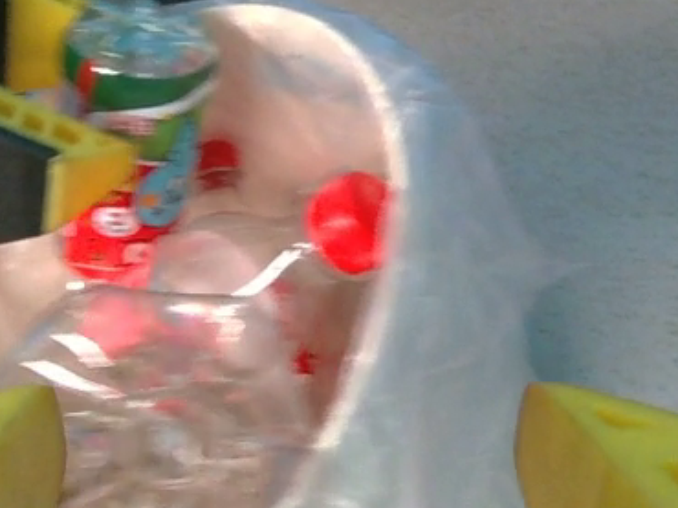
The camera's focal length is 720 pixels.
Prompt: distance from camera to the bin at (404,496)? Round it.
Response: Around 17 centimetres.

Prompt: Vertical misalignment, gripper frame, to the bin: how much and which way? Round it.
Response: Estimate: 7 centimetres down.

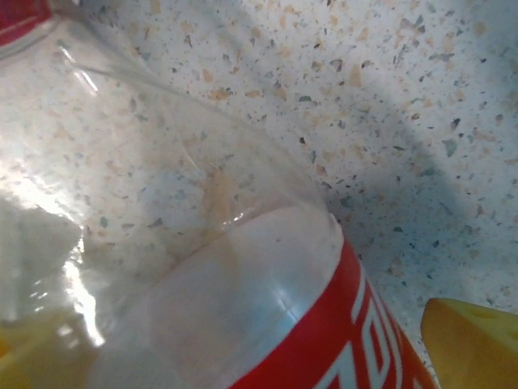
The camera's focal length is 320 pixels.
Prompt: distance from camera to the cap? Round it.
Response: Around 8 centimetres.

Prompt: Vertical misalignment, gripper frame, to the cap: how much and which way? Round it.
Response: Estimate: 8 centimetres up.

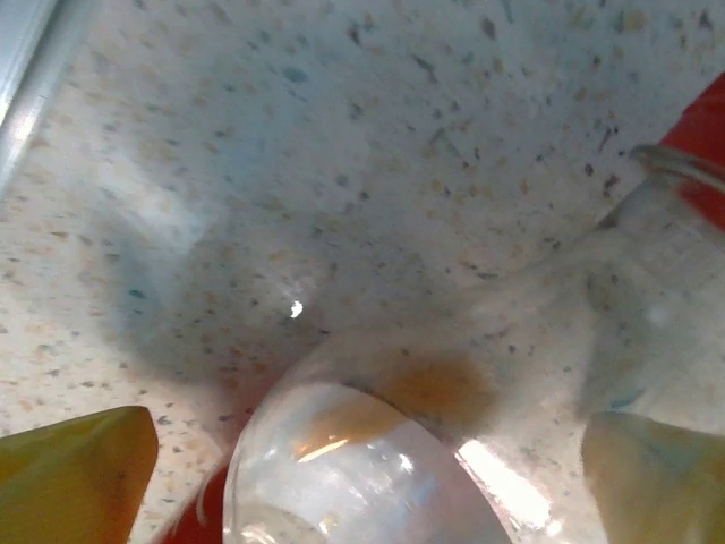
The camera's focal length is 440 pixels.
Prompt: distance from camera to the red cap at (698,133)? Round it.
Response: Around 7 centimetres.

Prompt: Vertical misalignment, gripper frame, to the red cap at (698,133): how much and which way? Round it.
Response: Estimate: 6 centimetres up.

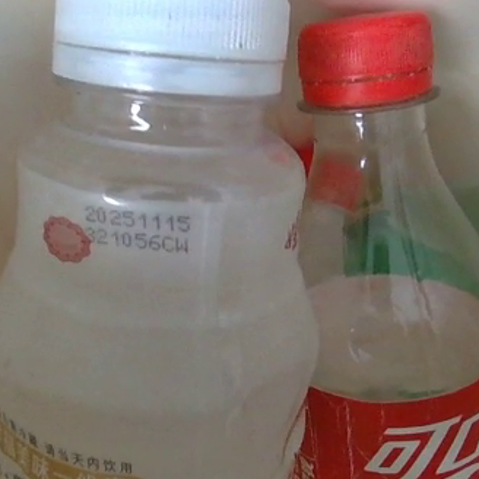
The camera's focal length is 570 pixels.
Prompt: distance from camera to the white bottle at (149,326)? Round it.
Response: Around 10 centimetres.

Prompt: Vertical misalignment, gripper frame, to the red-capped plastic bottle at (396,473): how much and which way? Round it.
Response: Estimate: 4 centimetres down.

